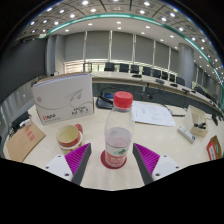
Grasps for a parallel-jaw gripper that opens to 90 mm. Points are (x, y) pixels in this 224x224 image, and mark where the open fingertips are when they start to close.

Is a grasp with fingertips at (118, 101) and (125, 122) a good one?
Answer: Yes

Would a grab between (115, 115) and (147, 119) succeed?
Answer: No

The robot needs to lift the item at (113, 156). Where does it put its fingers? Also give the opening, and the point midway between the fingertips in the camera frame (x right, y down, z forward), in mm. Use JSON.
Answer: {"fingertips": [[105, 111], [136, 115]], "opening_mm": 56, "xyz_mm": [15, 3, 152]}

